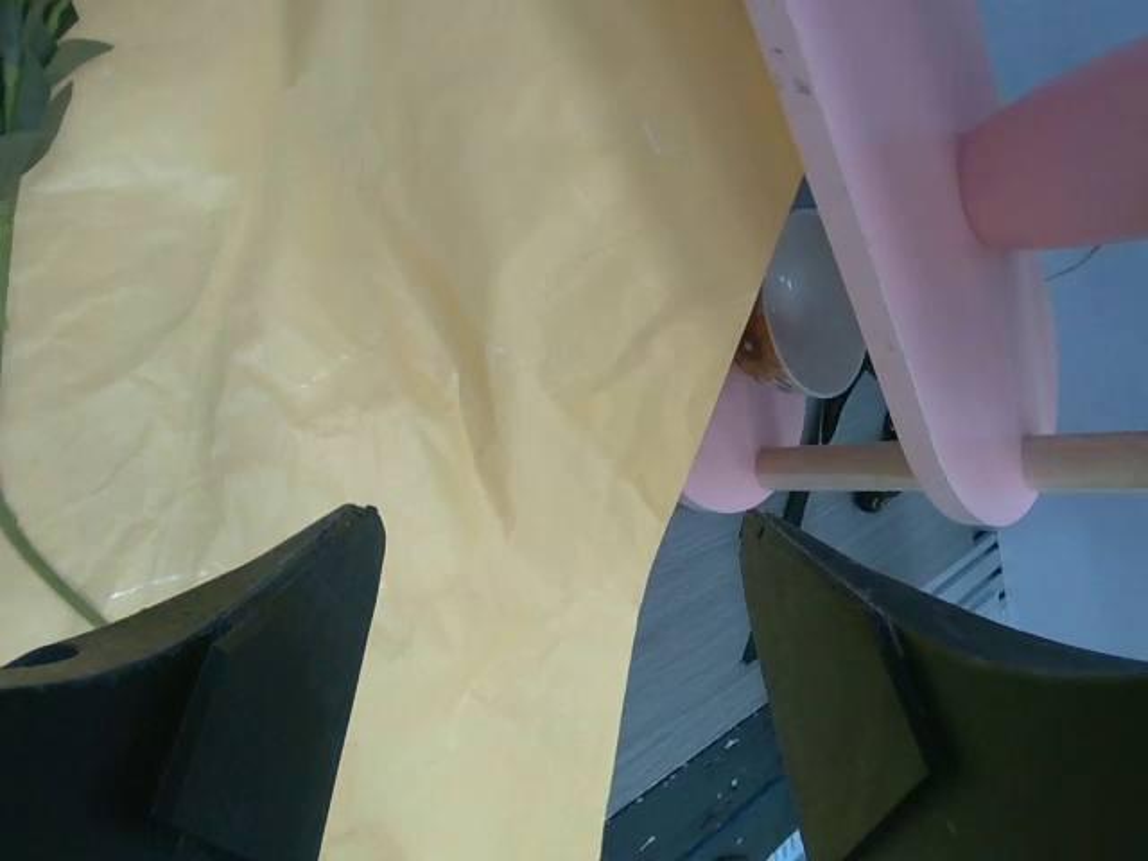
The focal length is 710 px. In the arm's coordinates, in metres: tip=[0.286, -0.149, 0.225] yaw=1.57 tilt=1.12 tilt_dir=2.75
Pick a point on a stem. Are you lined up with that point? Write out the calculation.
Stem: pixel (9, 524)
Spot straight below the gripper: (271, 516)
Gap right in the image ~ -0.092 m
Gap up in the image ~ -0.003 m
Image right, in the arm's axes = (cos(yaw), sin(yaw)) = (cos(1.57), sin(1.57)) = (0.001, 1.000)
Image up, in the arm's axes = (-sin(yaw), cos(yaw)) = (-1.000, 0.001)
Move = gap right * image right + gap up * image up = -0.092 * (0.001, 1.000) + (-0.003) * (-1.000, 0.001) = (0.003, -0.092) m
Target = tip + move = (0.286, -0.149) + (0.003, -0.092) = (0.289, -0.241) m
Distance to move = sqrt(0.003**2 + (-0.092)**2) = 0.092 m
Lined up (within 0.02 m)? 0.092 >= 0.02, so no
